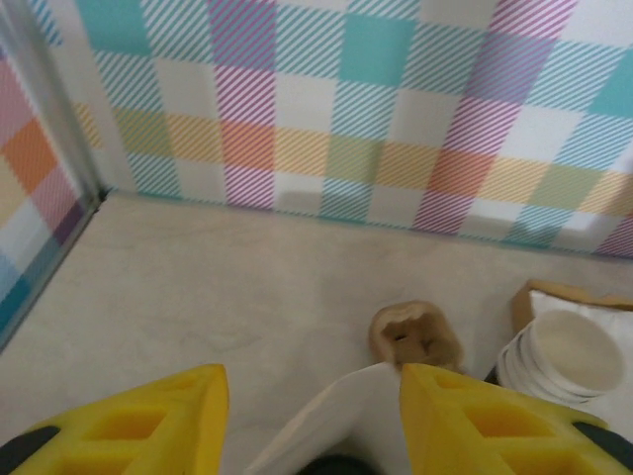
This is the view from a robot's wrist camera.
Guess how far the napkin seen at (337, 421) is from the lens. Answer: Maybe 11.9 inches.
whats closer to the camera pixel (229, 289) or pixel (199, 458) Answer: It's pixel (199, 458).
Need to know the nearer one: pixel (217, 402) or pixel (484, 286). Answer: Pixel (217, 402), by the look of it.
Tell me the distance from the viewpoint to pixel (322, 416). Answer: Depth: 10.8 inches.
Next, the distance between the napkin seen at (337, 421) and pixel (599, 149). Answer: Estimated: 22.4 inches.
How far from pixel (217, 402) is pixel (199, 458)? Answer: Close to 0.5 inches.
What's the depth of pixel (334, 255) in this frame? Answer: Approximately 25.9 inches.
